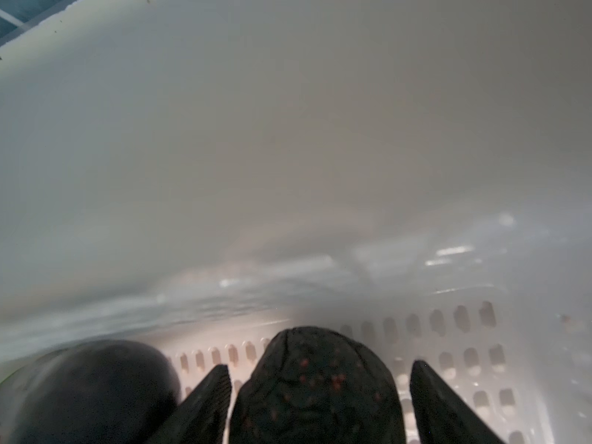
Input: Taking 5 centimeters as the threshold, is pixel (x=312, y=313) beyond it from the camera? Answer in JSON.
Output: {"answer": true}
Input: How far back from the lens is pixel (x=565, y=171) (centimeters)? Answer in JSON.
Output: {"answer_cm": 9.0}
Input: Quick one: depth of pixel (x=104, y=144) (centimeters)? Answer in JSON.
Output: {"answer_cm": 16.3}
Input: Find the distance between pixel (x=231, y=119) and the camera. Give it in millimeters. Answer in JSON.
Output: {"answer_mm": 137}
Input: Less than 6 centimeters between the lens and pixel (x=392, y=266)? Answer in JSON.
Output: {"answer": false}
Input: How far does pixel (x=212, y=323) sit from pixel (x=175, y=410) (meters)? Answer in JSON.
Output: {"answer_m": 0.058}
